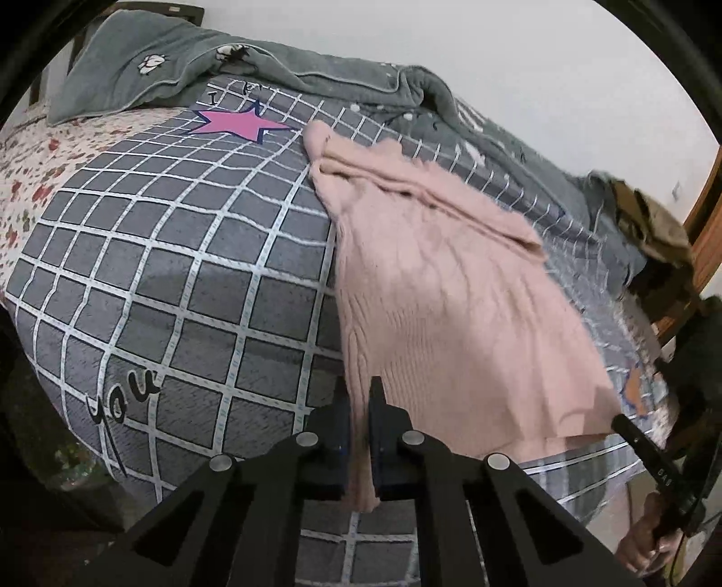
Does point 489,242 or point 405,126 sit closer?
point 489,242

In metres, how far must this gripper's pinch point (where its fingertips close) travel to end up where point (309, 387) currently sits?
0.037

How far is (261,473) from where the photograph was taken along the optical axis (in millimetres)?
63

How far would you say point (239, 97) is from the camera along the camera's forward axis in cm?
34.2

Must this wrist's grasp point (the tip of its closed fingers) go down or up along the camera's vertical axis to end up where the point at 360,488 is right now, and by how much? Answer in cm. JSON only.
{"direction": "down", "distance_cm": 4.0}

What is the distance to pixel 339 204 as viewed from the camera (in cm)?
22.7

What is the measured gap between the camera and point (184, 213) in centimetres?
16.5

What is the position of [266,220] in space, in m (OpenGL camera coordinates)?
(-0.067, 0.069, -0.190)

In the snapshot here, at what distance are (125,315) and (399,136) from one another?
525mm

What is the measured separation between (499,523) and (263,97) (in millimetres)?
564

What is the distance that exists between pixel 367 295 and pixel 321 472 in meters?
0.109

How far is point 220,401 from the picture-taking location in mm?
136

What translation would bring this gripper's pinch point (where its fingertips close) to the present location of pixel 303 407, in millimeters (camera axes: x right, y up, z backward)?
(-30, -18, -17)

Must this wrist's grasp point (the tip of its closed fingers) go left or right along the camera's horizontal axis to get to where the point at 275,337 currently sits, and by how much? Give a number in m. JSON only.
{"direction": "left", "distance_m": 0.048}

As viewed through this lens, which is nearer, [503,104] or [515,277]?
[515,277]

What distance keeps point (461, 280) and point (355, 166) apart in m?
0.175

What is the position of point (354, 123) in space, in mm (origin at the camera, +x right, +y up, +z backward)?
(-4, 353, -430)

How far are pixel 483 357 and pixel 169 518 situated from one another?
19.5 centimetres

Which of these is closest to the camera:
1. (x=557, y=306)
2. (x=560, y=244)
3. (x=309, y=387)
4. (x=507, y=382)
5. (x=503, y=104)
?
(x=309, y=387)

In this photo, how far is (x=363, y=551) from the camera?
11.9 cm

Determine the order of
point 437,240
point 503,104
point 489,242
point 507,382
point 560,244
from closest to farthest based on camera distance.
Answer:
point 507,382 → point 437,240 → point 489,242 → point 560,244 → point 503,104

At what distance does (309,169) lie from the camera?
26.3 centimetres

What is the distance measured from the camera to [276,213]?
7.82 inches

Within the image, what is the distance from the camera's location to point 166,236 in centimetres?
15.3

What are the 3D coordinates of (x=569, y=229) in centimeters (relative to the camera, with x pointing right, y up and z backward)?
(53.5, 21.2, -52.4)

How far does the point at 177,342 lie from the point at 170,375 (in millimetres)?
21

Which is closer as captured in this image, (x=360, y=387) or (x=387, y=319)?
(x=360, y=387)
